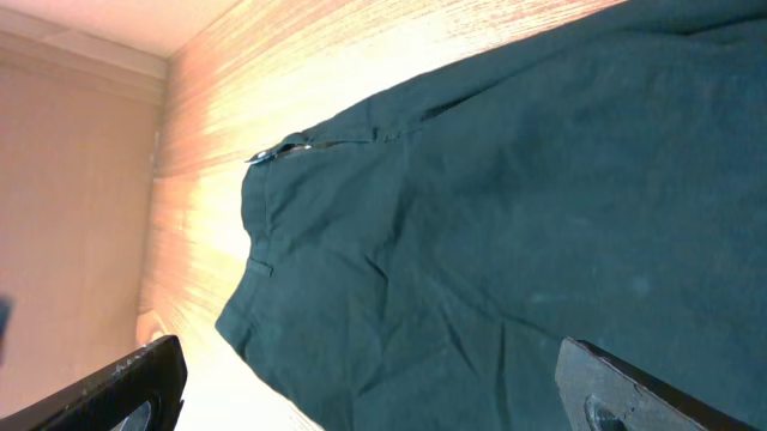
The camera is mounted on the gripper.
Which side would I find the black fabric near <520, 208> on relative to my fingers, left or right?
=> Right
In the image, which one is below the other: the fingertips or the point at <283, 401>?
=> The point at <283, 401>
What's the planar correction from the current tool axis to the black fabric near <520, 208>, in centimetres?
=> Right by 8.3 cm and down by 2.2 cm
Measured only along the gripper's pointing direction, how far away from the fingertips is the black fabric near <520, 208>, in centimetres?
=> 14.1 cm
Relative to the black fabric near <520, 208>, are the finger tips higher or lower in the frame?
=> Lower
